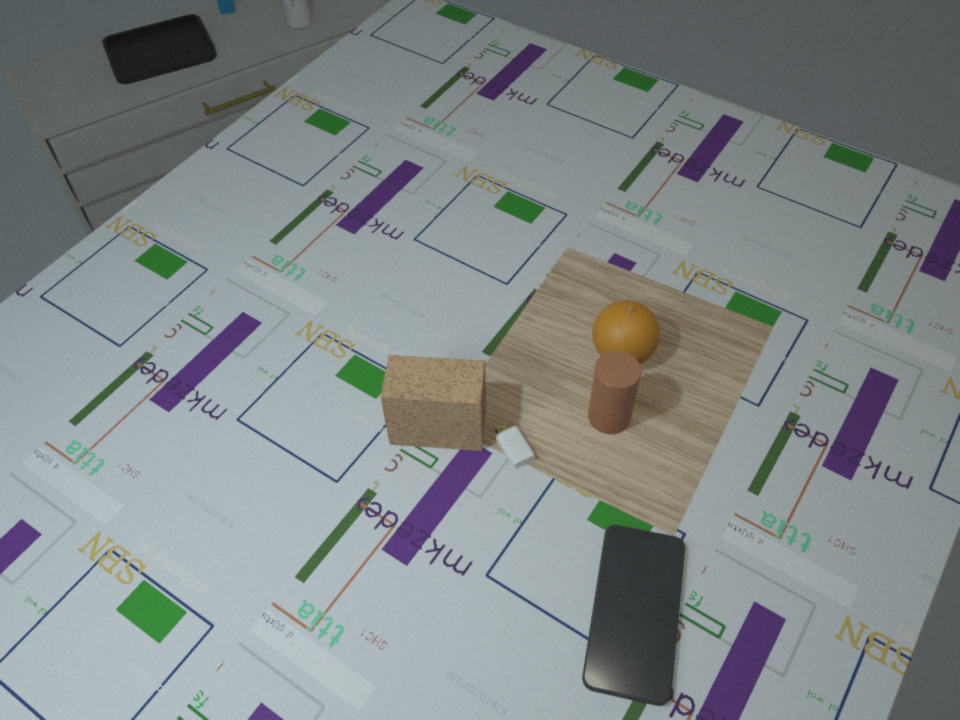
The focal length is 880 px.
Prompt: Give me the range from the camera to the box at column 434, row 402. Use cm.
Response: roughly 82.6 cm

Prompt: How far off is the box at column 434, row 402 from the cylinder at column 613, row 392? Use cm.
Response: roughly 17.2 cm

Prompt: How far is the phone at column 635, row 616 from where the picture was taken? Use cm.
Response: roughly 77.7 cm

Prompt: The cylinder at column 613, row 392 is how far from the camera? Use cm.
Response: roughly 84.0 cm

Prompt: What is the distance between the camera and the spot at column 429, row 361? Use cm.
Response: roughly 85.1 cm

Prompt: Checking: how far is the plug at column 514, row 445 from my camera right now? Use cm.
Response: roughly 87.9 cm

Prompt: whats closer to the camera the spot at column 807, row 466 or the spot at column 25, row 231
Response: the spot at column 807, row 466

